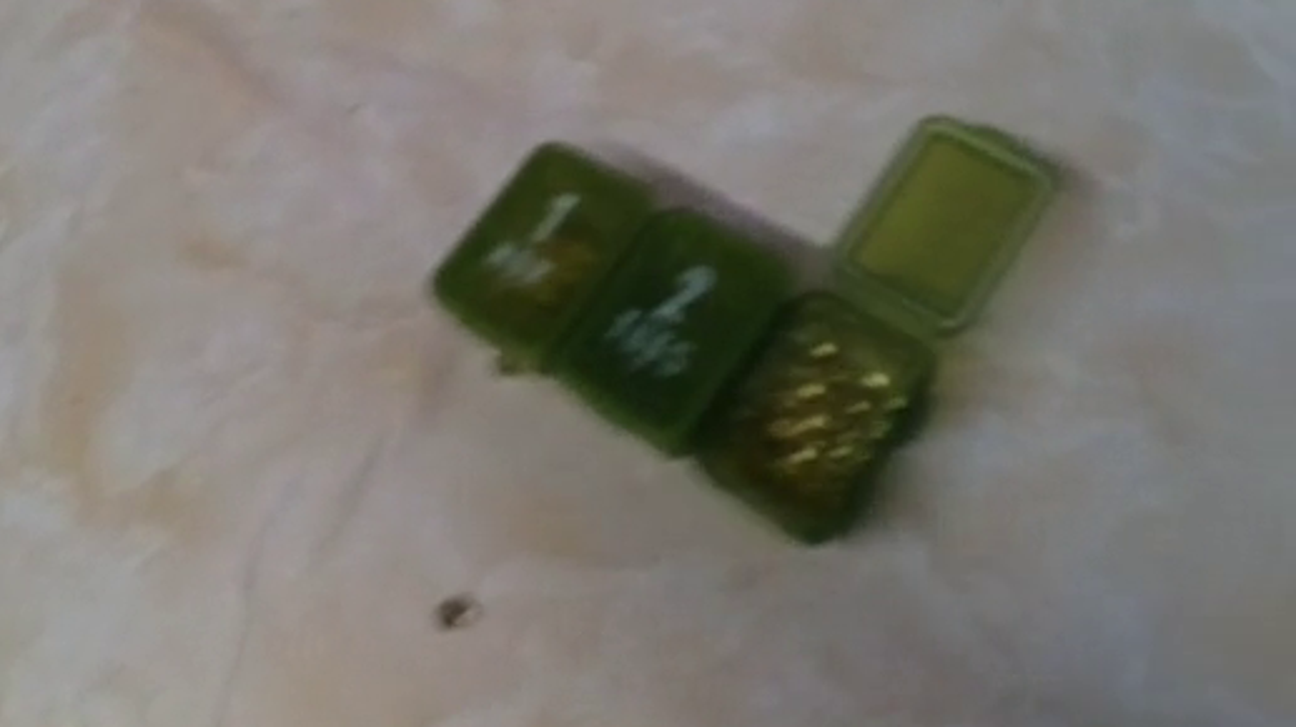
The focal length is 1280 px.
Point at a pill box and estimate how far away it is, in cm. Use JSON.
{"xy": [728, 329], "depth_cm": 21.9}
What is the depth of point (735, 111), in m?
0.269
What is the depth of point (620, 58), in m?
0.282
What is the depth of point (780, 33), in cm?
27.5
